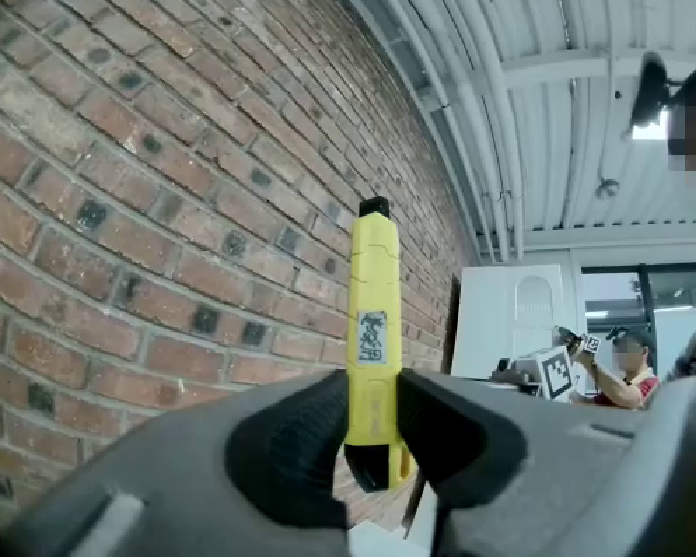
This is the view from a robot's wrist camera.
Hey, which is nearer the camera, the point at (356, 427) or the point at (311, 240)? Answer: point at (356, 427)
Work out which of the point at (221, 252) and the knife is closer to the camera. Answer: knife
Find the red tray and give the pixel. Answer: Not found
